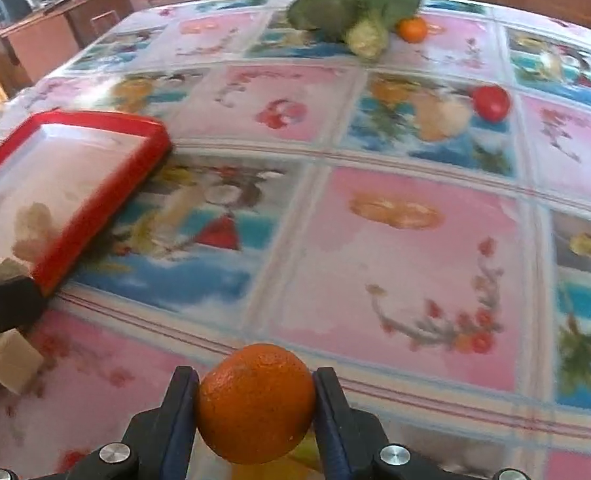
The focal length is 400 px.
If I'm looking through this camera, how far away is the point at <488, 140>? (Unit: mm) 268 mm
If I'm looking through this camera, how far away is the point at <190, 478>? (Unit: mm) 145 mm
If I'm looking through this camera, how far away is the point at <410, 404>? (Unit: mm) 159 mm
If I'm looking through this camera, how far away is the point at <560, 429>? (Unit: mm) 138 mm
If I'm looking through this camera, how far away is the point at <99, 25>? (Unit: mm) 1234 mm
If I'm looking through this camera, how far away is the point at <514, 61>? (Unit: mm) 350 mm
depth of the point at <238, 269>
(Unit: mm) 216 mm
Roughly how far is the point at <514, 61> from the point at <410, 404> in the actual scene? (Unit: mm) 370 mm
